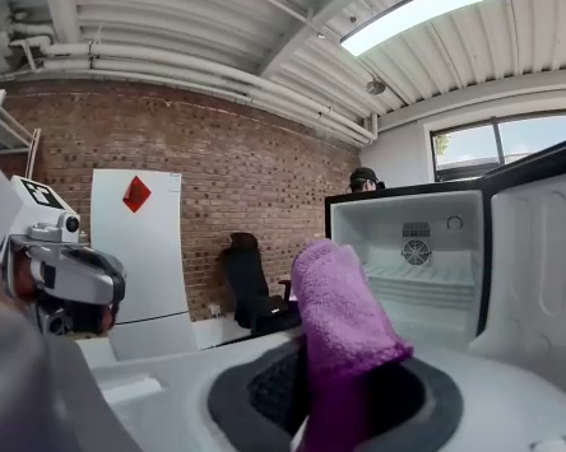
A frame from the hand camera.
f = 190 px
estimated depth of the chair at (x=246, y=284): 155 cm
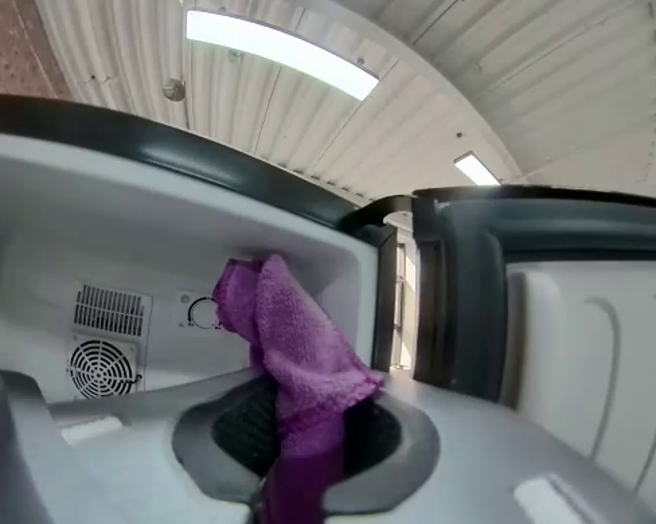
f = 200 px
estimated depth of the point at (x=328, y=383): 8 cm
